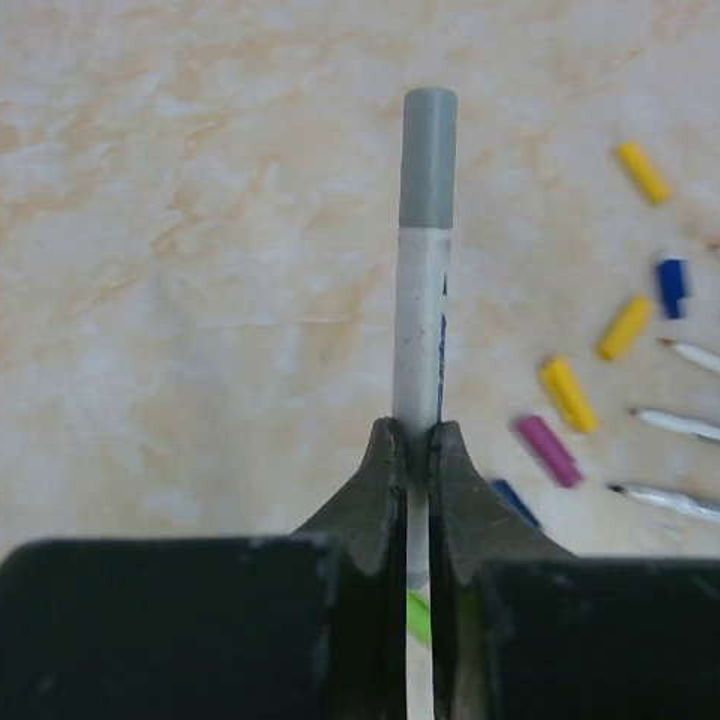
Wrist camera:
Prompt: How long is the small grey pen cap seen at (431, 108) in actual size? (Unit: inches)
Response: Roughly 1.2 inches.

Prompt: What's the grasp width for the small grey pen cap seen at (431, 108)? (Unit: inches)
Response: Roughly 0.5 inches.

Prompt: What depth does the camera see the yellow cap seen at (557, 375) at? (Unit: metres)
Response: Roughly 0.303 metres.

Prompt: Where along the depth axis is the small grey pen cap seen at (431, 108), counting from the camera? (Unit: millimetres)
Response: Roughly 125 millimetres.

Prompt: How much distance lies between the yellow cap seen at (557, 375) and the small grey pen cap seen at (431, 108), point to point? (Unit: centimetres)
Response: Roughly 20.0 centimetres.

